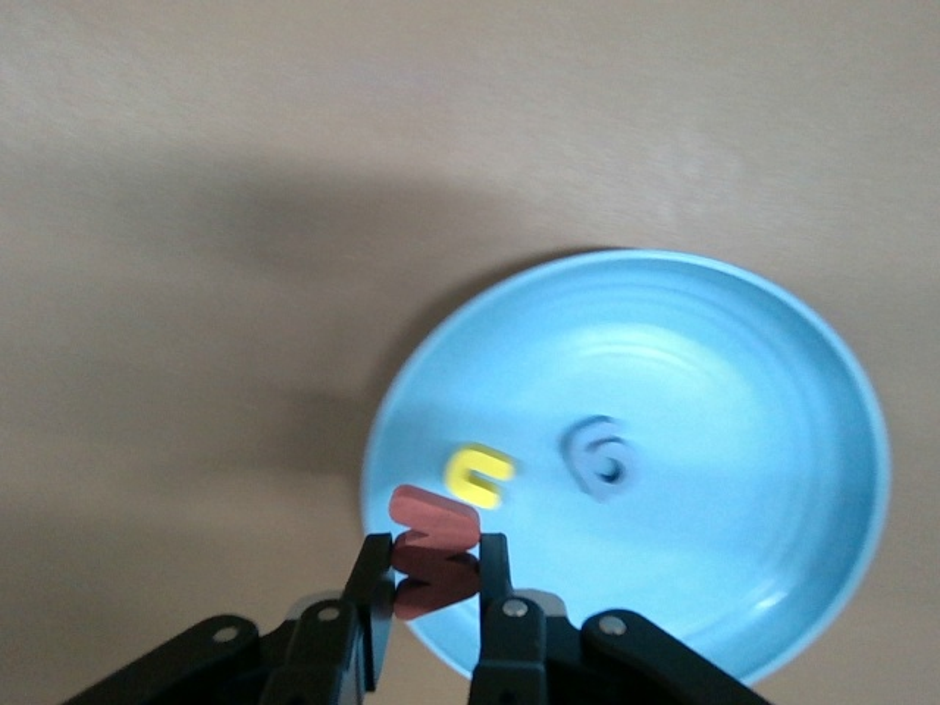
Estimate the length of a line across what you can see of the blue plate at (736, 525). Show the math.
Real size ≈ 18.9 cm
Opposite edges: (425, 341), (875, 544)
Apparent size = sqrt((875 - 425)^2 + (544 - 341)^2) = 494 px
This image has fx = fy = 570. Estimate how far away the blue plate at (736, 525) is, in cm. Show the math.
Depth = focal length * real size / apparent size = 570 * 18.9 / 494 = 21.8 cm
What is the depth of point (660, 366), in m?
0.224
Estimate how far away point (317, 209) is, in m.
0.213
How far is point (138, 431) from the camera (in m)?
0.237
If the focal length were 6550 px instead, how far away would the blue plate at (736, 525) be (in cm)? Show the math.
Depth = focal length * real size / apparent size = 6550 * 18.9 / 494 = 250.6 cm
